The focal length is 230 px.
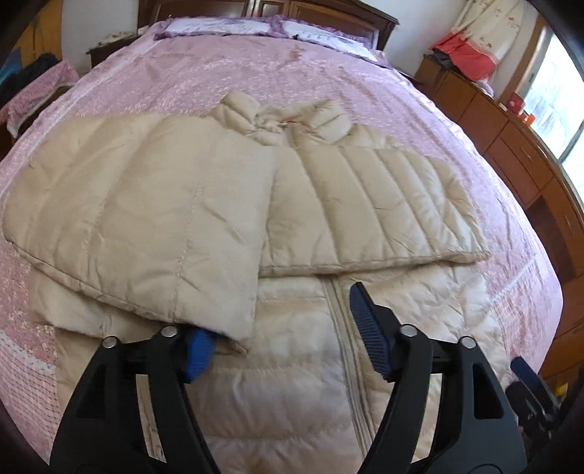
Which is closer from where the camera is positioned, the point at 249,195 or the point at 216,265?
the point at 216,265

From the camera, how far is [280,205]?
0.154 m

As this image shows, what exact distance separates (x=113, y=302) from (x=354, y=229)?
0.151 meters

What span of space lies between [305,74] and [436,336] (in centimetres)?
58.9

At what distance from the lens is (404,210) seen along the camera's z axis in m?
0.175

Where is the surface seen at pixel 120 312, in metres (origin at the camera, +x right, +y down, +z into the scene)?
(-0.085, 0.041, 0.083)

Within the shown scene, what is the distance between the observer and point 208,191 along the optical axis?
0.105 meters

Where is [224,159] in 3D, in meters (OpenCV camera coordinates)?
(-0.037, -0.042, 0.121)

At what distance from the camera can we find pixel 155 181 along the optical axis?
91 mm

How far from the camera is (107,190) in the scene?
0.261 ft

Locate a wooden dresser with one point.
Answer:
(511,145)

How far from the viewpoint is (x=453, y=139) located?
1.733 feet

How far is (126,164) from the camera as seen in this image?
0.298ft

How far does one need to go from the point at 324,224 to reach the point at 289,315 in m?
0.066

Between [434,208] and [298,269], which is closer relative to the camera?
[298,269]

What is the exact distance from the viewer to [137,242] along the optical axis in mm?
76

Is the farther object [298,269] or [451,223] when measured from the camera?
[451,223]

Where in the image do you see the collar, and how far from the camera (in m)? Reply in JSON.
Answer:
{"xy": [277, 120], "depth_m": 0.241}

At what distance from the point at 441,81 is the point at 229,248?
2.246 m
